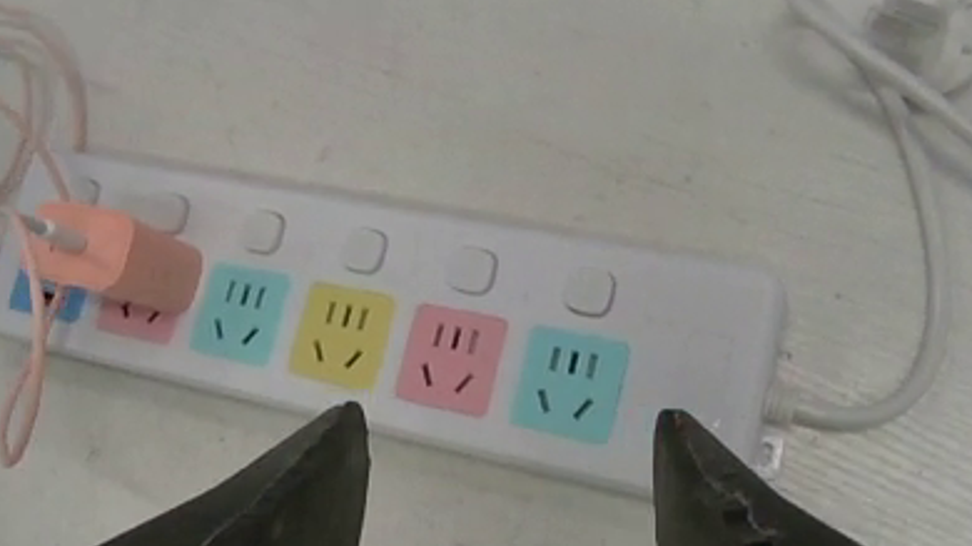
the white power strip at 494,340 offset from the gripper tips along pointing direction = 120 millimetres.
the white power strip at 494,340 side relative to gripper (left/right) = Left.
